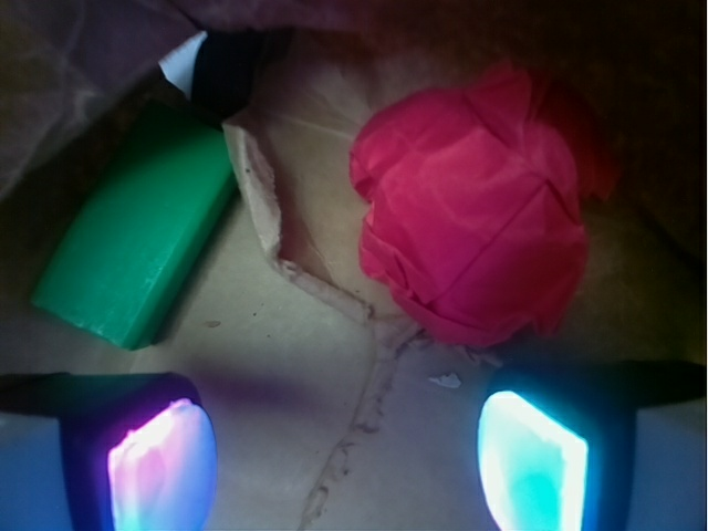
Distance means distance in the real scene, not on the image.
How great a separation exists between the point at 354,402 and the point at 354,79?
0.304 feet

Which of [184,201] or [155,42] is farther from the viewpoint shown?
[184,201]

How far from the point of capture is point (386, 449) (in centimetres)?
9.1

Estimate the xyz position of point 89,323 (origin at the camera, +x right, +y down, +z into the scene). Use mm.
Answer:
(-61, 13, 87)

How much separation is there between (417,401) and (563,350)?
0.134ft

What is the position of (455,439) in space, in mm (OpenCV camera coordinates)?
(30, 42, 90)

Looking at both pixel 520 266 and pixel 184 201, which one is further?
pixel 184 201

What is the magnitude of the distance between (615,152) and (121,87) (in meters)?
0.122

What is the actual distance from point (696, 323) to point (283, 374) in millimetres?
115

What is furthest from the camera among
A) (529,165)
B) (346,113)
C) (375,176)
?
(346,113)

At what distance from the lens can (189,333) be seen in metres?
0.102

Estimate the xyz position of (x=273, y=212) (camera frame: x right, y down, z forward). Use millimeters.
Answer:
(-14, -13, 81)

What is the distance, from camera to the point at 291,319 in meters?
0.100

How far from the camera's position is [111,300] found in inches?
3.49

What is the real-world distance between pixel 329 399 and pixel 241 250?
0.158 ft

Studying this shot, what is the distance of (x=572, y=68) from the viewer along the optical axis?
89 mm

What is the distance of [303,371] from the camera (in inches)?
3.82

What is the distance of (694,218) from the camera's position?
0.089 m

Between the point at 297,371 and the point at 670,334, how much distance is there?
0.102 meters

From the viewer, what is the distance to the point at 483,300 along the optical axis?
6.9 centimetres

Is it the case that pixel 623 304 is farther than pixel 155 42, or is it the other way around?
pixel 623 304

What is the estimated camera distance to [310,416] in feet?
0.310

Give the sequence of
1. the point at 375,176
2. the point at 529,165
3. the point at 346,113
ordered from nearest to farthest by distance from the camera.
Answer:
the point at 529,165, the point at 375,176, the point at 346,113
